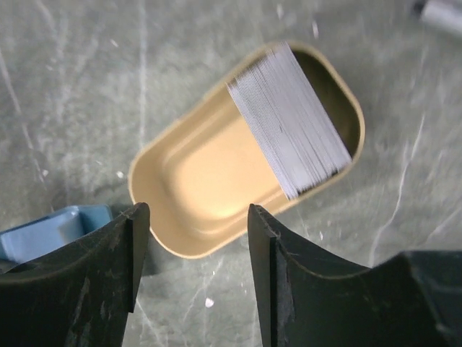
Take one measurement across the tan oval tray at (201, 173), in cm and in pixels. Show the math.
Physical size ≈ 11.1 cm
Opposite edges: (209, 92), (281, 211)
Apparent size = √((281 - 209)² + (211 - 92)²) = 139 px
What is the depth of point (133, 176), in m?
0.274
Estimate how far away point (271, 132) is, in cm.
20.3
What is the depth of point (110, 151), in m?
0.331
